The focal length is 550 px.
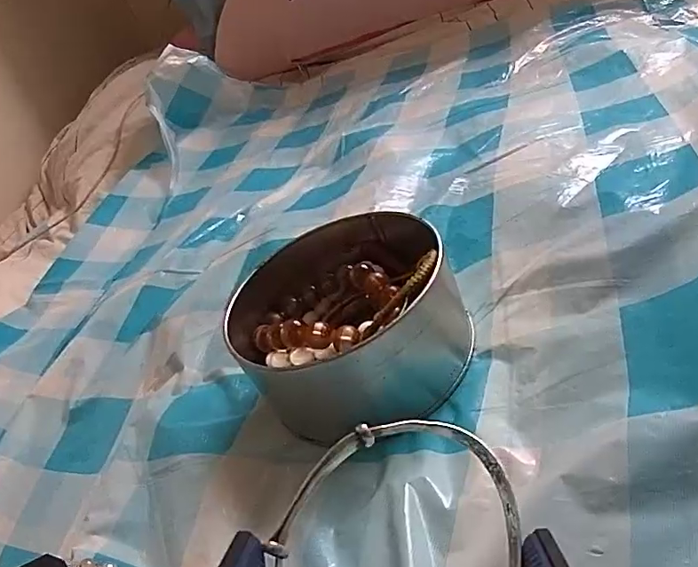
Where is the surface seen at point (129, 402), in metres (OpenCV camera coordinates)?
(-0.136, 0.067, 0.312)

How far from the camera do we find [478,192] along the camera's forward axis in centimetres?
30.8

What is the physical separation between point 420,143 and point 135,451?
12.08 inches

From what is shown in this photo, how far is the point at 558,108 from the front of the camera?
37.3 centimetres

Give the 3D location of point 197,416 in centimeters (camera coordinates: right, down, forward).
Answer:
(-7.6, 6.3, 25.9)

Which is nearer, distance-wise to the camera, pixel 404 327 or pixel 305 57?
pixel 404 327

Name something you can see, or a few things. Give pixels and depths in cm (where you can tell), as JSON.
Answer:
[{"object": "thin silver wire bangle", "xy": [502, 490]}, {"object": "round silver metal tin", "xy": [382, 366], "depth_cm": 19.3}]

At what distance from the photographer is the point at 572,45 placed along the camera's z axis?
19.25 inches

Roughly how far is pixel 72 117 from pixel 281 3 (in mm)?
485

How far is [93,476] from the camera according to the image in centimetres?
27.3

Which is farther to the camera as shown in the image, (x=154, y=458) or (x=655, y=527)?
(x=154, y=458)

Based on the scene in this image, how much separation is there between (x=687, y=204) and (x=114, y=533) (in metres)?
0.293

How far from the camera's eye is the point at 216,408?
0.853 feet

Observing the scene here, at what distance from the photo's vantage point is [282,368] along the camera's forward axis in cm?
19.7

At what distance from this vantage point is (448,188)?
0.330 m

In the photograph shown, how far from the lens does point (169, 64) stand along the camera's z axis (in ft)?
2.339

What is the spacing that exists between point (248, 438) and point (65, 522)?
129mm

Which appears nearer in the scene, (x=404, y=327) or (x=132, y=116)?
(x=404, y=327)
